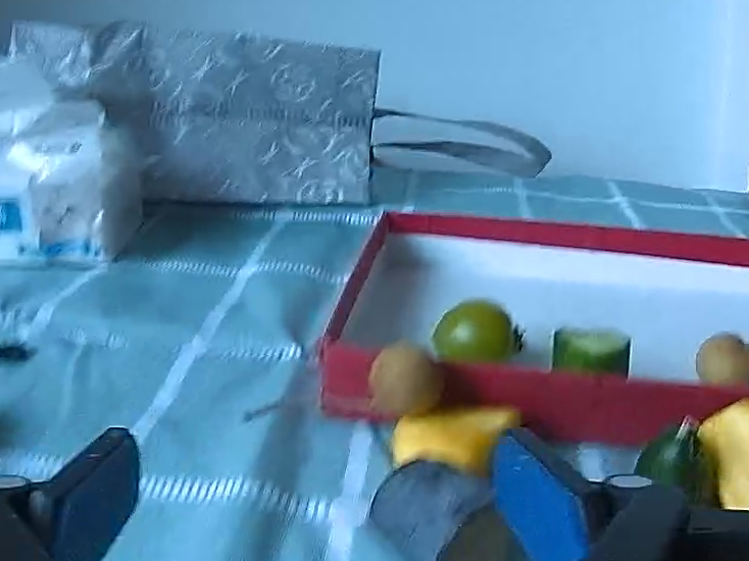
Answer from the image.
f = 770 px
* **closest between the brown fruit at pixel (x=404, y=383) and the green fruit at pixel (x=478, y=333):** brown fruit
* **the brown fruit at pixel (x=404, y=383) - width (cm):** 2.7
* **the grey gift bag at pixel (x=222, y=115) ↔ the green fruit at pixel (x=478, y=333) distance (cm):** 30.6
